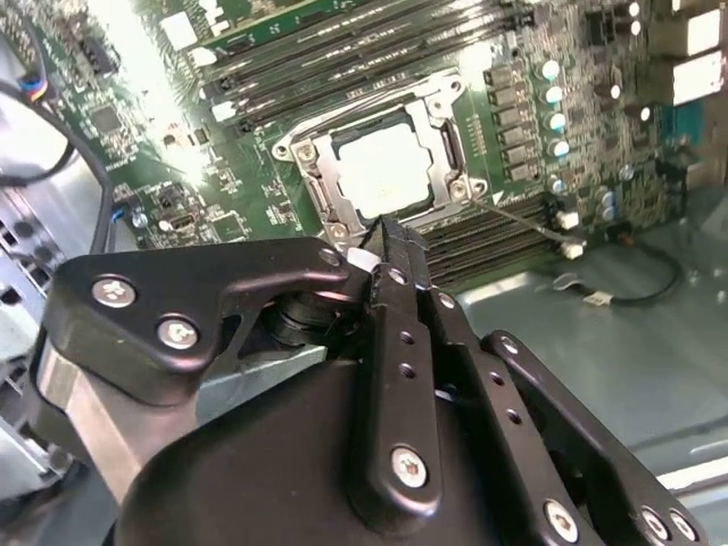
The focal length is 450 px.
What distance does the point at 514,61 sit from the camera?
0.221 metres

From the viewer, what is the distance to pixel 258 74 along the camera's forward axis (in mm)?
213

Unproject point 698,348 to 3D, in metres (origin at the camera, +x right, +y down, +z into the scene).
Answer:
(0.147, 0.034, 0.195)

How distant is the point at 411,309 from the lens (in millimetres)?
110

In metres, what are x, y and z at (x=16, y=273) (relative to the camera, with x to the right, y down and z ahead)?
(-0.138, 0.001, 0.179)

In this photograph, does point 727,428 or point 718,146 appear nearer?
point 727,428

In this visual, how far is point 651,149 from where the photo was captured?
247mm

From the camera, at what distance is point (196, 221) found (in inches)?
9.64

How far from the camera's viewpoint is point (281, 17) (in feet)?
0.599

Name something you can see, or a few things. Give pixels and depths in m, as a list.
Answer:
- cpu cover (441, 125): 0.231 m

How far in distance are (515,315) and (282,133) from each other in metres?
0.161

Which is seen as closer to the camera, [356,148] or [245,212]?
[356,148]

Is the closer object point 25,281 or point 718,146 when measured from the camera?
point 25,281

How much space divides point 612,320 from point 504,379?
0.165m

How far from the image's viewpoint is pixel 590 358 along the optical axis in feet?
0.696

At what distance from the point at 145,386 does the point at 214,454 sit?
0.016m

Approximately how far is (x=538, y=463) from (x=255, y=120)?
201mm

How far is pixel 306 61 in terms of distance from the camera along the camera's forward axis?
0.698ft
